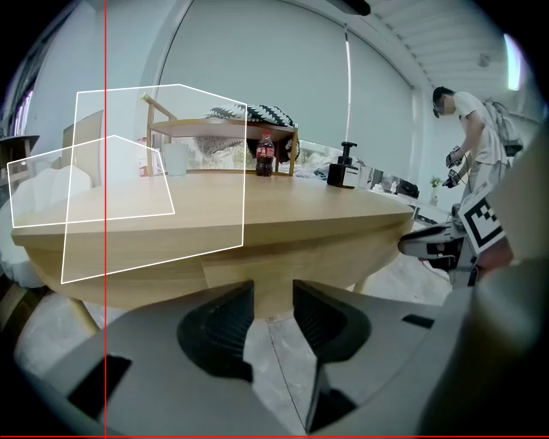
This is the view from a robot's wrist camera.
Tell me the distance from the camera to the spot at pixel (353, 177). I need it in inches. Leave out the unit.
13.6
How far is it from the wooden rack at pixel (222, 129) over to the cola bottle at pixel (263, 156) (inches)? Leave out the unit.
11.8
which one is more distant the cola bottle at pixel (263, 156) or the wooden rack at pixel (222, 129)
wooden rack
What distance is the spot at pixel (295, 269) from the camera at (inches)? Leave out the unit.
4.2
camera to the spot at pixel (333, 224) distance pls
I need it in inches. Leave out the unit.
4.3
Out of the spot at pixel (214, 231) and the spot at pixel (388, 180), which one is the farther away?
spot at pixel (388, 180)
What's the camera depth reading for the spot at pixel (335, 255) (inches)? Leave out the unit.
4.6
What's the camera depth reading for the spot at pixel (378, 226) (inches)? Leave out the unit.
5.2
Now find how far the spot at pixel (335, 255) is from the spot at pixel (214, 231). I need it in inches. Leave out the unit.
4.3
